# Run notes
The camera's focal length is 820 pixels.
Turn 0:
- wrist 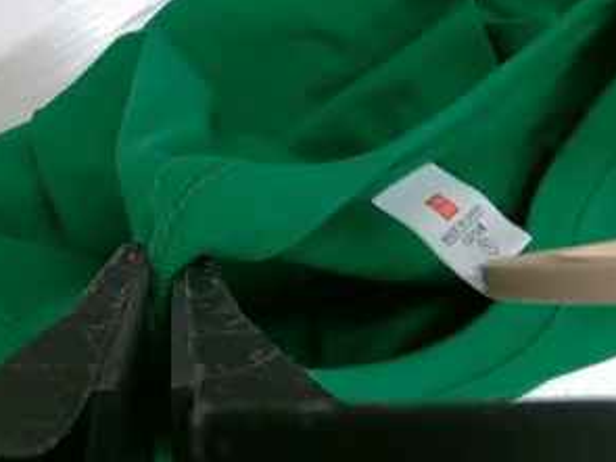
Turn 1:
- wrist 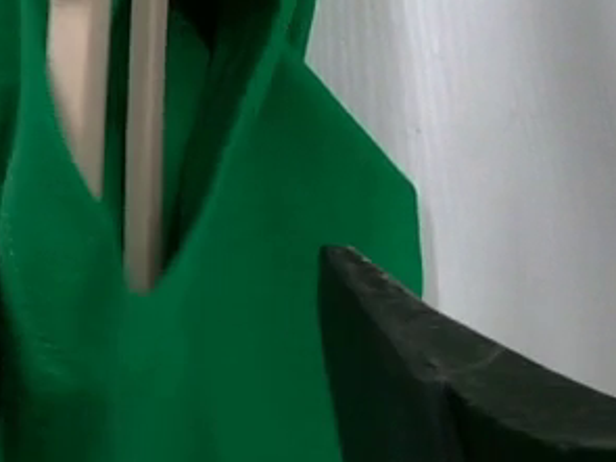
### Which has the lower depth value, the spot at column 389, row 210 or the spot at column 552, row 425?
the spot at column 552, row 425

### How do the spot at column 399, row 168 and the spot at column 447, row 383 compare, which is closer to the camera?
the spot at column 447, row 383

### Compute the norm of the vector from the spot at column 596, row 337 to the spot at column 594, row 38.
11.9 cm

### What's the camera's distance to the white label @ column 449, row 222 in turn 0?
22.1 cm

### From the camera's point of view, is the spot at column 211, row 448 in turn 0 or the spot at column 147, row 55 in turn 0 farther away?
the spot at column 147, row 55 in turn 0

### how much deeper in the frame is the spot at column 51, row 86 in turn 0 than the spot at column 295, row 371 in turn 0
20.7 cm

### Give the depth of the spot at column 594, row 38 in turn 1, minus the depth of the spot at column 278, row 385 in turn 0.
25.8 cm

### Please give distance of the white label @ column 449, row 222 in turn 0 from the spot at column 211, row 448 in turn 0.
19.2 cm

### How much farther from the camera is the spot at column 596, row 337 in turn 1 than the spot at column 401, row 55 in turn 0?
4.4 cm

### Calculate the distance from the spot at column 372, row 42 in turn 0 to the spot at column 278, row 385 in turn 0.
22.1 cm

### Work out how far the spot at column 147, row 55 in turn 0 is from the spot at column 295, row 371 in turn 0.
19.5 cm

